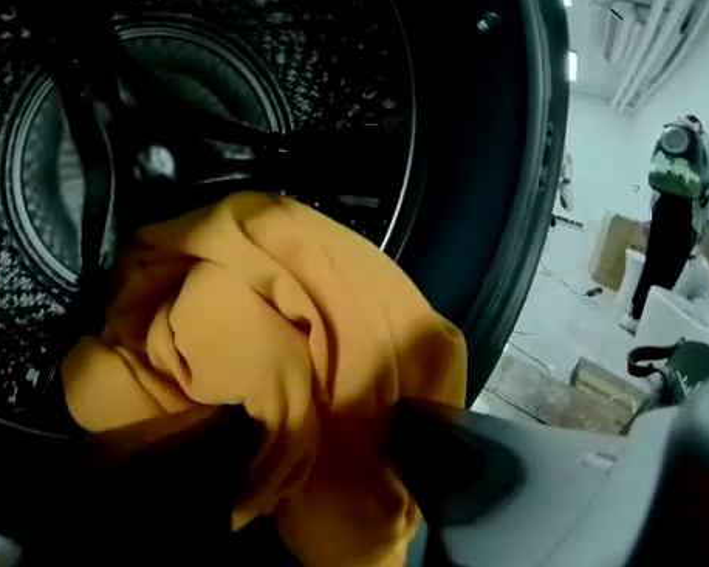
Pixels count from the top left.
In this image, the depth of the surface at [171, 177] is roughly 32.6 cm.
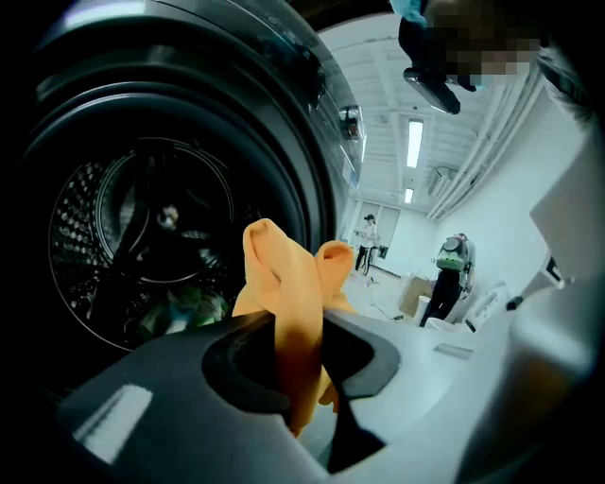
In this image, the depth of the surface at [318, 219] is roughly 20.8 cm.
